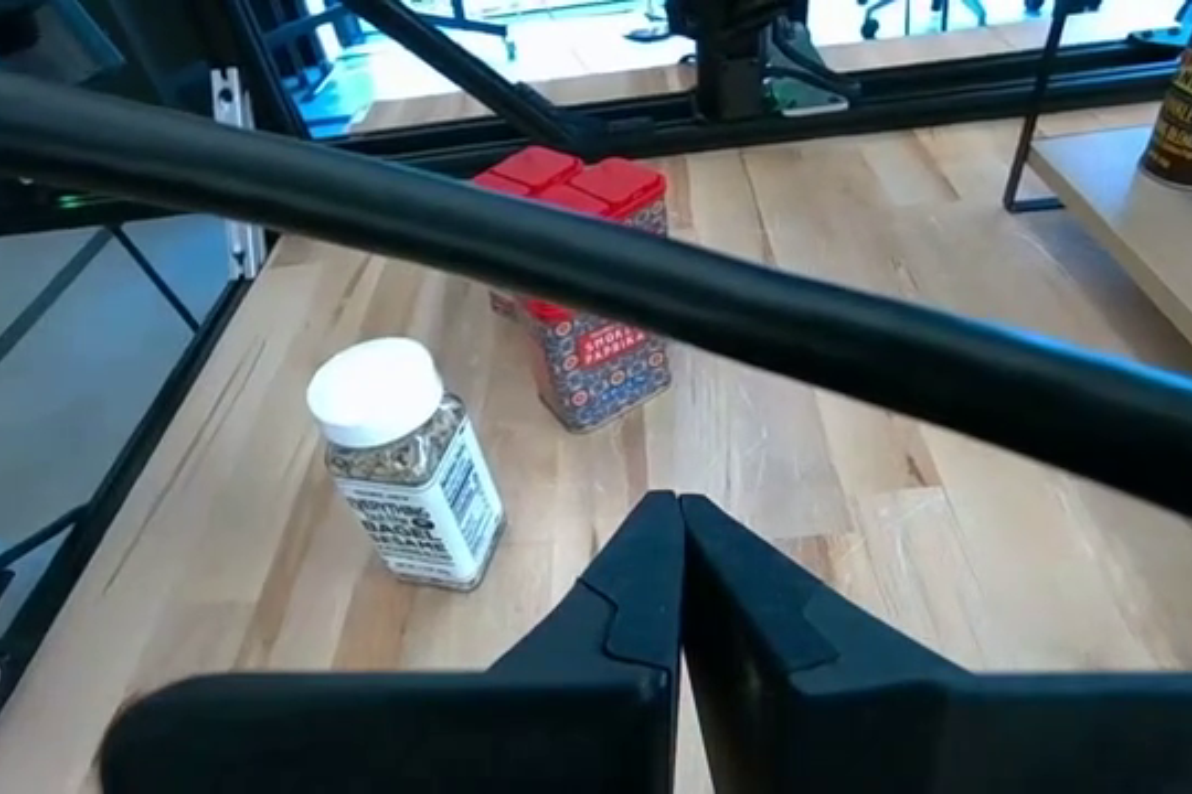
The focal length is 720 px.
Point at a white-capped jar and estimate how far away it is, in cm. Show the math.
Pixel: (405, 462)
Endpoints: (348, 499), (476, 435)
Apparent span = sqrt((476 - 348)**2 + (499 - 435)**2) = 143 px
Physical span ~ 5.4 cm
Depth = focal length * physical span / apparent span = 720 * 5.4 / 143 = 27.2 cm
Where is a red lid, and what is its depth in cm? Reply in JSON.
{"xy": [621, 184], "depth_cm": 37.8}
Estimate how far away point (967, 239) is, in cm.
44.3
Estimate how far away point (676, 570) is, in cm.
7.9
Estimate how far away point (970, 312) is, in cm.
39.7
